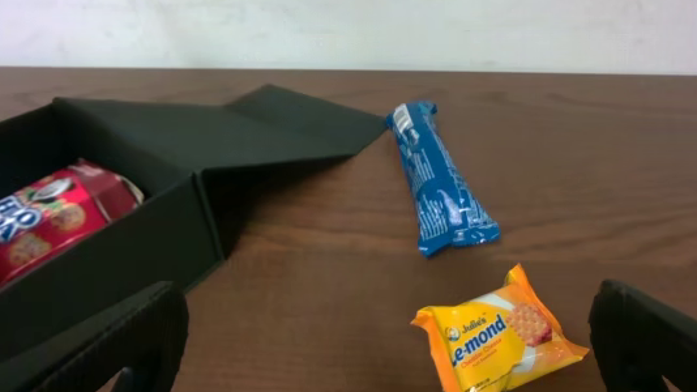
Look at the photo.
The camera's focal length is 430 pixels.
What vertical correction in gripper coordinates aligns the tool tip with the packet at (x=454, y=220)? down by 9.3 cm
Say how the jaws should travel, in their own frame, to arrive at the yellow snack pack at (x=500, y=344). right by 6.4 cm, then down by 11.7 cm, then forward by 9.7 cm
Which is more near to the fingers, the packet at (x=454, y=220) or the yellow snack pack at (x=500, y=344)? the yellow snack pack
